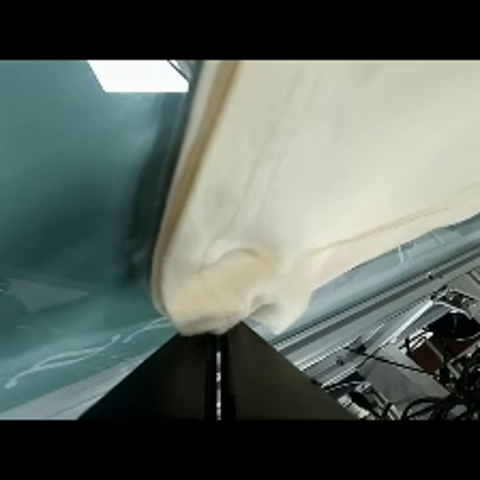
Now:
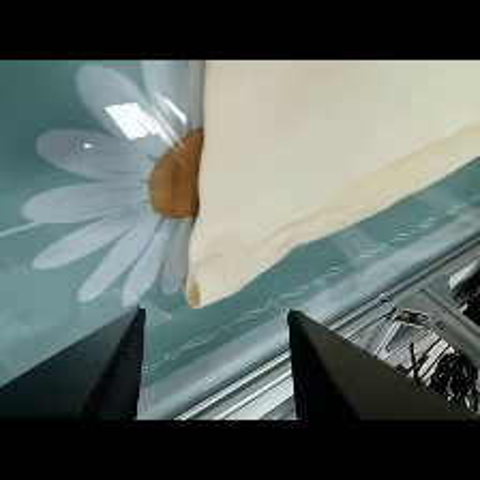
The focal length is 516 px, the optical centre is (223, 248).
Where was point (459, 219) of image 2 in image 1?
out of view
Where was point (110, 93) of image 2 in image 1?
out of view
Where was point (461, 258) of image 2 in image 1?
out of view
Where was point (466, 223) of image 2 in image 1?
out of view
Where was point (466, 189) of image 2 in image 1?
out of view
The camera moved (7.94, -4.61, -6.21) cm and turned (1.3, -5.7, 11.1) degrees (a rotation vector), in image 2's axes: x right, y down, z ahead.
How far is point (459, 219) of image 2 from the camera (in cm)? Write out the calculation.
Same point in image 1: out of view, so can't triangulate
Depth by eye ≈ 42.8 cm
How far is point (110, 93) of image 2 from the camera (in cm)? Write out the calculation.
Same point in image 1: out of view, so can't triangulate
Depth by eye ≈ 14.2 cm
